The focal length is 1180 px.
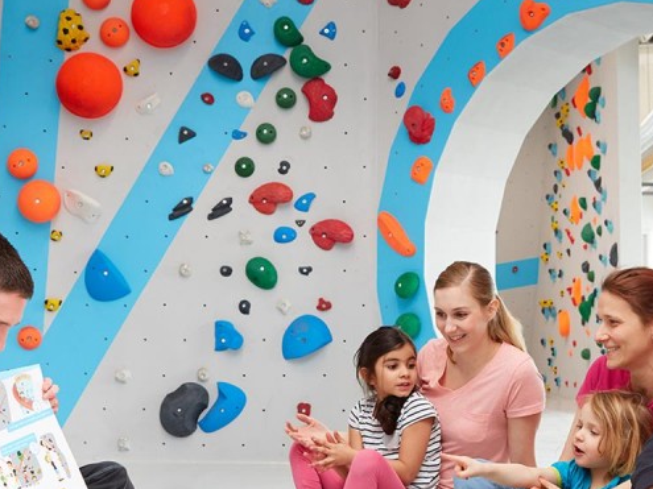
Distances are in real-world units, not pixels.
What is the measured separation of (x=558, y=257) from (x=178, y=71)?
15.8ft

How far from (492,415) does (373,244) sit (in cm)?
270

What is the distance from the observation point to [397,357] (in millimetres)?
3152

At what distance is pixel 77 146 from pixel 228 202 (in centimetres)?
76

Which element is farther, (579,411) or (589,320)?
(589,320)

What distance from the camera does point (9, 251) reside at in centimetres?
225

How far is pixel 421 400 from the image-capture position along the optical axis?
314 cm

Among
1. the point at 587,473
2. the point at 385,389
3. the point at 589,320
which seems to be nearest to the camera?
the point at 587,473

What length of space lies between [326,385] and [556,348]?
4.26 m

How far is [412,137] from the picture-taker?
5.53 metres

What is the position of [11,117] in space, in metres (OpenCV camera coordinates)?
(-1.47, -0.59, 5.58)

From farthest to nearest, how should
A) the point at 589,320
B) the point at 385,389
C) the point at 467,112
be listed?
the point at 589,320 → the point at 467,112 → the point at 385,389

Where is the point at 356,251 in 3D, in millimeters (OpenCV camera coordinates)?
(150, 35, 5778)

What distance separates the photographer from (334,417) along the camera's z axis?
5.67 meters

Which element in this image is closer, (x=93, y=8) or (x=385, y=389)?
(x=385, y=389)

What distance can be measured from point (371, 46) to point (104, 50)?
1296 mm

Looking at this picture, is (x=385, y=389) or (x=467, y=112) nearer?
(x=385, y=389)

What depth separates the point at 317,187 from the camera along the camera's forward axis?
580 centimetres

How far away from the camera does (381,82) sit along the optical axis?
5.85 m

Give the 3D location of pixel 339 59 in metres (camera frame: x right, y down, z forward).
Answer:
(0.07, -0.91, 5.86)

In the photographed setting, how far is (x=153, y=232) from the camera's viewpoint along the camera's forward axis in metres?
5.67

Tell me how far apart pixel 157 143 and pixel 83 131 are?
0.35m

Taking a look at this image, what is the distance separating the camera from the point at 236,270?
225 inches
